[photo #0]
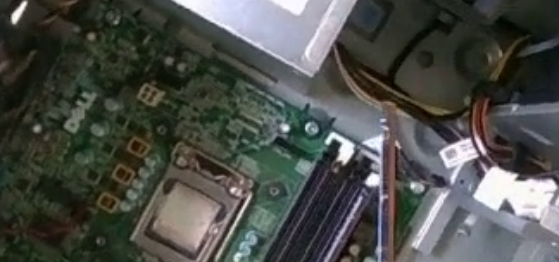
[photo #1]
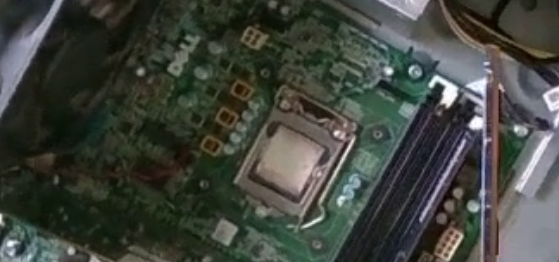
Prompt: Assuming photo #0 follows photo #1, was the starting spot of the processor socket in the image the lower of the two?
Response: no

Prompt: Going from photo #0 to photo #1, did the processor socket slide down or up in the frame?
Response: up

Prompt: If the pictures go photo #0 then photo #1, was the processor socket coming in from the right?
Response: no

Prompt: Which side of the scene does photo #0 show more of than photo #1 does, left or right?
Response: right

